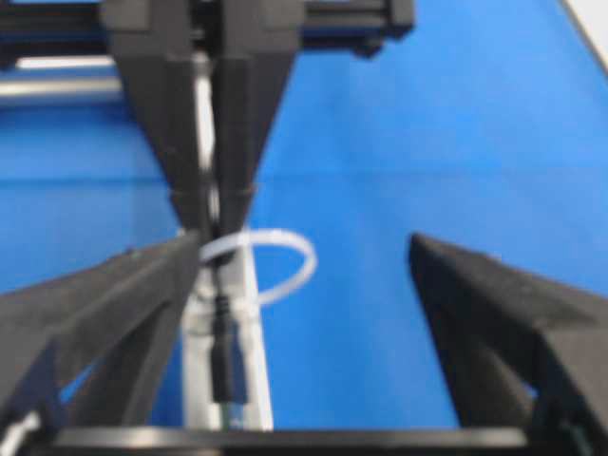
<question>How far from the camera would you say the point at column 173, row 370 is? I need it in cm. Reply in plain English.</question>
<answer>The camera sees the point at column 173, row 370 at a depth of 24.4 centimetres.</answer>
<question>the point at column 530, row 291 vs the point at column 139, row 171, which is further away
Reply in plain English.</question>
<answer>In terms of distance to the camera, between the point at column 530, row 291 and the point at column 139, row 171 the larger belongs to the point at column 139, row 171.</answer>
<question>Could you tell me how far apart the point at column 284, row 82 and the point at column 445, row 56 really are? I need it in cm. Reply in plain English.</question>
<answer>The 3D distance between the point at column 284, row 82 and the point at column 445, row 56 comes to 23.1 centimetres.</answer>
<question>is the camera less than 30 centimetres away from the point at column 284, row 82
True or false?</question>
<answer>True</answer>
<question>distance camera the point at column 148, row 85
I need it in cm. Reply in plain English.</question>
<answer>The camera sees the point at column 148, row 85 at a depth of 18.3 centimetres.</answer>
